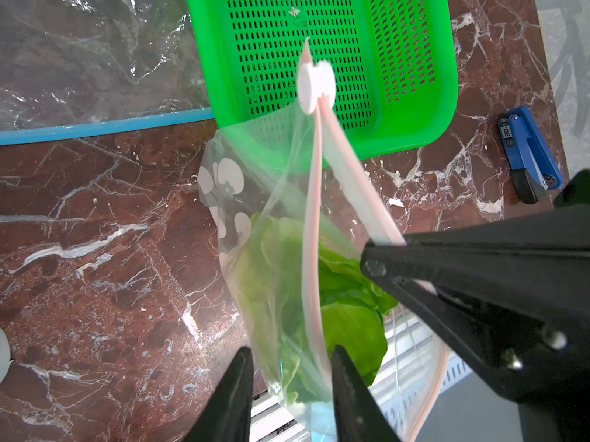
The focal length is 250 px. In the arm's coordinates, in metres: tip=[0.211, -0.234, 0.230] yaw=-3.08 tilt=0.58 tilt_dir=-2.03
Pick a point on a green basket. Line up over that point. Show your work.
Green basket: at (443, 96)
Going straight down, the gripper lands at: (237, 269)
Offset right in the picture ≈ 0.214 m
Offset up in the picture ≈ 0.184 m
Picture right, in the arm's axes = (cos(yaw), sin(yaw)) = (cos(-3.08), sin(-3.08)) = (-0.998, -0.062)
Picture up, in the arm's axes = (-sin(yaw), cos(yaw)) = (0.062, -0.998)
Move = offset right × picture right + offset up × picture up = 0.214 × (-0.998, -0.062) + 0.184 × (0.062, -0.998) = (-0.202, -0.197) m
New position = tip + move = (0.211, -0.234) + (-0.202, -0.197) = (0.009, -0.431) m
Length of the move = √((-0.202)² + (-0.197)²) = 0.282 m
Lined up before moving (within 0.02 m)? 0.282 ≥ 0.02, so no
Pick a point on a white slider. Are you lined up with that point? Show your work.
White slider: at (315, 86)
Going straight down, the gripper lands at: (237, 269)
Offset right in the picture ≈ 0.003 m
Offset up in the picture ≈ 0.093 m
Picture right, in the arm's axes = (cos(yaw), sin(yaw)) = (cos(-3.08), sin(-3.08)) = (-0.998, -0.062)
Picture up, in the arm's axes = (-sin(yaw), cos(yaw)) = (0.062, -0.998)
Move = offset right × picture right + offset up × picture up = 0.003 × (-0.998, -0.062) + 0.093 × (0.062, -0.998) = (0.003, -0.093) m
New position = tip + move = (0.211, -0.234) + (0.003, -0.093) = (0.214, -0.327) m
Length of the move = √(0.003² + (-0.093)²) = 0.093 m
Lined up (within 0.02 m)? 0.093 ≥ 0.02, so no
